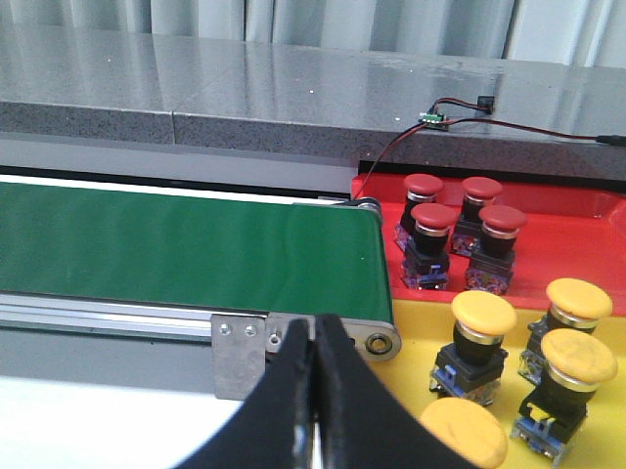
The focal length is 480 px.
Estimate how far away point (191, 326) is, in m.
0.294
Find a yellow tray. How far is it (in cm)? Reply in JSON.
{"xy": [424, 322], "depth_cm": 37.6}
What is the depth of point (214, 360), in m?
0.304
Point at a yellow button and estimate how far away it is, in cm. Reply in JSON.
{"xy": [483, 312], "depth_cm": 28.9}
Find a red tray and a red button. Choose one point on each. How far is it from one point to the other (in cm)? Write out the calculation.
Red tray: at (572, 236), depth ≈ 54.1 cm
Red button: at (431, 215), depth ≈ 39.7 cm
Difference across the image ≈ 19.4 cm
Depth difference = 54.1 - 39.7 = 14.4 cm
Distance = sqrt(difference across the image^2 + depth difference^2) = sqrt(19.4^2 + 14.4^2) = 24.2 cm
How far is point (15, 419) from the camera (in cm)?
29.9
